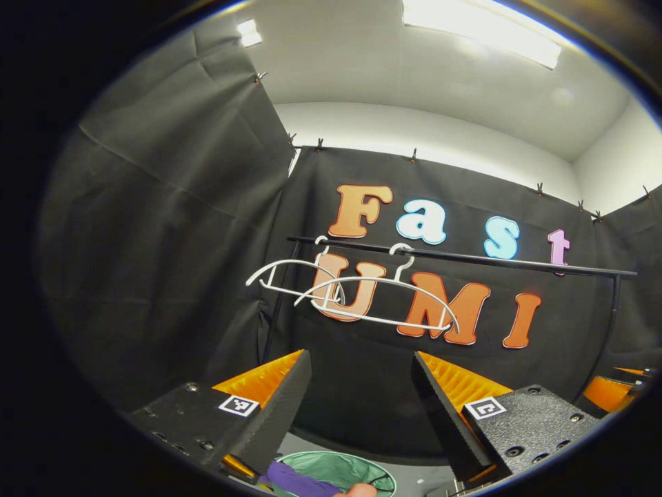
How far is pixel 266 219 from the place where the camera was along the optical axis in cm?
111.8

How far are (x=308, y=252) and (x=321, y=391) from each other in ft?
2.520

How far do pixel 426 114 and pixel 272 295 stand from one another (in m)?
2.568

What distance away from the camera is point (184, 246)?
0.631 meters

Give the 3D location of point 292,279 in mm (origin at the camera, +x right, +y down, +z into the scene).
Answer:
(-189, 171, 1052)

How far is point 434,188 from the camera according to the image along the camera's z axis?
0.967m

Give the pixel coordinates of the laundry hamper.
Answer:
(345, 466)

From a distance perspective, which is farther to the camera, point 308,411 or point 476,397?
point 308,411

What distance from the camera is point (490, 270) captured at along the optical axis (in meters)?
0.722

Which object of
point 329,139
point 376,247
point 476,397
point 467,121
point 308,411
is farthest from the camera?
point 467,121

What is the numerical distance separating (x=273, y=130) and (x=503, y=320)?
148.7 cm

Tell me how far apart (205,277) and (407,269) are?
31.49 inches

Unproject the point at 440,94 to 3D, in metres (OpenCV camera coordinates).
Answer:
(1.045, -1.863, 1.558)

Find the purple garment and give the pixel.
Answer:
(294, 480)

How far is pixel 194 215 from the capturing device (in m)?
0.656

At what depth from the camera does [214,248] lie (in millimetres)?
786

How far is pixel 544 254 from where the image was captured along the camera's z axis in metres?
0.665

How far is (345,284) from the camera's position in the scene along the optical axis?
0.948m

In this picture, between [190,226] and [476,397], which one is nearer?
[476,397]
